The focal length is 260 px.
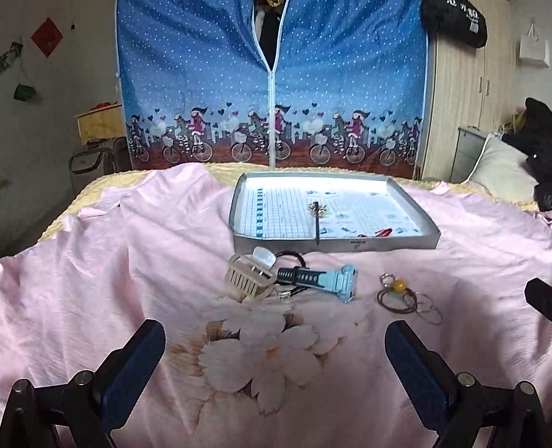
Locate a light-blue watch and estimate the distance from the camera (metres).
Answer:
(322, 283), 0.288 metres

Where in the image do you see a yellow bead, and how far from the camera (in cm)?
[398,287], 29.9 cm

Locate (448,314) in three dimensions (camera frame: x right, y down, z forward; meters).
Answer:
(0.216, 0.107, 0.259)

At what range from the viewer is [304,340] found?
0.209 meters

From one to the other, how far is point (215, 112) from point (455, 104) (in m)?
1.259

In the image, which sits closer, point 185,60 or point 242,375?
point 242,375

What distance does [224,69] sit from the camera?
1.003 metres

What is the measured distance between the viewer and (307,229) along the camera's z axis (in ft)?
1.432

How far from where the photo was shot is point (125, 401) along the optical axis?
5.9 cm

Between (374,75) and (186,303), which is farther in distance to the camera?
(374,75)

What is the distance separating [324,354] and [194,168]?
1.486 feet

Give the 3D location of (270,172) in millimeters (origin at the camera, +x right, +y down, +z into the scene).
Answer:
(-13, -115, 570)

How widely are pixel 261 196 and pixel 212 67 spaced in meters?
0.841

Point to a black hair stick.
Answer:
(317, 224)

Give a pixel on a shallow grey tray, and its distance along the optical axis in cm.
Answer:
(335,243), 37.0 cm

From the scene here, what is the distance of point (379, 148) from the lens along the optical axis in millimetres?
1175

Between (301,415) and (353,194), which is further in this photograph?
(353,194)

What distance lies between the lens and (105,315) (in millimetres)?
194

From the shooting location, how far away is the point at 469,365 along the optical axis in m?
0.188

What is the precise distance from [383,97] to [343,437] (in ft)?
4.116

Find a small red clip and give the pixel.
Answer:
(381,232)

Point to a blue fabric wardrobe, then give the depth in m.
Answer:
(271, 71), 1.012 m

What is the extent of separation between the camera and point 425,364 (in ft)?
0.219
